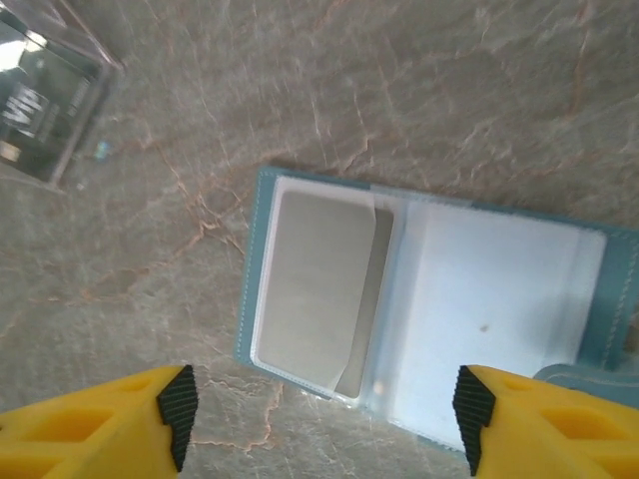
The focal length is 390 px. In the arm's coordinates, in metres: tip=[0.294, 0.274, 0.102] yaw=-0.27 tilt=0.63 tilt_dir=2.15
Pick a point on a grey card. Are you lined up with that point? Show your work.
Grey card: at (315, 284)
Where the gripper would land if lowered straight down: (414, 312)
Gap right in the image ≈ -0.046 m
Gap up in the image ≈ 0.008 m
Image right, in the arm's axes = (cos(yaw), sin(yaw)) = (cos(-0.27), sin(-0.27)) = (0.964, -0.267)
Image up, in the arm's axes = (-sin(yaw), cos(yaw)) = (0.267, 0.964)
Move = gap right · image right + gap up · image up = -0.046 · (0.964, -0.267) + 0.008 · (0.267, 0.964) = (-0.042, 0.020) m
New position = tip + move = (0.294, 0.274) + (-0.042, 0.020) = (0.252, 0.294) m
Length of the move = √((-0.042)² + 0.020²) = 0.047 m
Lined up (within 0.02 m)? 0.047 ≥ 0.02, so no
